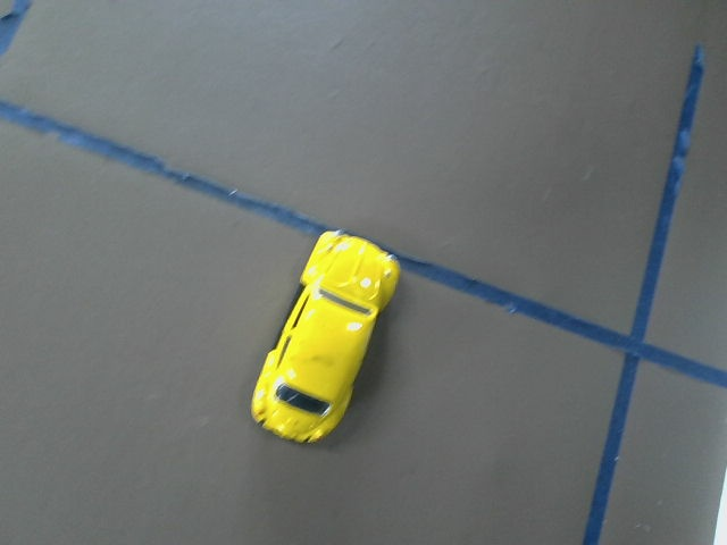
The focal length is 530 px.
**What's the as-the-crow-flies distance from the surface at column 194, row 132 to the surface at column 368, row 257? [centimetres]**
11.8

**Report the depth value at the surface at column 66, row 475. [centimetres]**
25.7

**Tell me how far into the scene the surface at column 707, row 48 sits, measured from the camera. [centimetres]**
36.2

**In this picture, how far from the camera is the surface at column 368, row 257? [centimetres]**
27.4

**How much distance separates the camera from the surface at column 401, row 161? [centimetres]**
31.0

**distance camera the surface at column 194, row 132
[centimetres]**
28.9

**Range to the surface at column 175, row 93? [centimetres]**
29.0

